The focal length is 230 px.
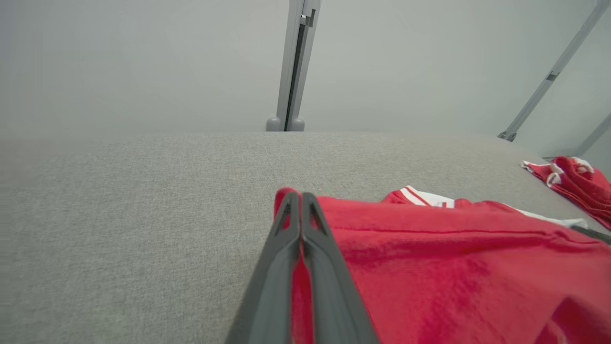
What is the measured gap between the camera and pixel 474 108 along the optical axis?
0.89 metres

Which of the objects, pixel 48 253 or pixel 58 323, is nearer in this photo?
pixel 58 323

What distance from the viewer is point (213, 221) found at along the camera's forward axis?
7.60 inches

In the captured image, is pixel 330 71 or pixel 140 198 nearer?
pixel 140 198

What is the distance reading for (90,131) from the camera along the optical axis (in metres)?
0.55

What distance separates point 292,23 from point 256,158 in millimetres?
429

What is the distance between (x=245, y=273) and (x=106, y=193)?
0.487 feet

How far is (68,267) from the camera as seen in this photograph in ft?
0.48

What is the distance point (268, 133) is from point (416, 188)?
0.22 meters

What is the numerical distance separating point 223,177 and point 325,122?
553 mm

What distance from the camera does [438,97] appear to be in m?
0.81

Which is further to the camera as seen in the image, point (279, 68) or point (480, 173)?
point (279, 68)

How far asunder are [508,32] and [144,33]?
1.02 m

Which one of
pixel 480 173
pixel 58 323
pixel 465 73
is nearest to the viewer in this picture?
pixel 58 323

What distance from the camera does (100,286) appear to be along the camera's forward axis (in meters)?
0.14

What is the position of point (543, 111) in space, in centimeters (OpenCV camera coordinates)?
(104.5, -31.5, 98.3)

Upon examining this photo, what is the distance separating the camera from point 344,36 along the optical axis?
0.58 m

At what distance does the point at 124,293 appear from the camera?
0.14m

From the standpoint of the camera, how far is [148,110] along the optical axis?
56.3cm

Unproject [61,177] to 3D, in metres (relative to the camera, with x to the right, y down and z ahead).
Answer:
(-0.229, -0.004, 0.208)

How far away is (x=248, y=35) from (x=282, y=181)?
0.45 m

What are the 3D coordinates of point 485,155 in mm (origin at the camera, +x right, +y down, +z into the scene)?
(332, -51, 425)

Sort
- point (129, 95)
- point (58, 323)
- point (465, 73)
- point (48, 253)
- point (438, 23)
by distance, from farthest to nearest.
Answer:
point (465, 73), point (438, 23), point (129, 95), point (48, 253), point (58, 323)
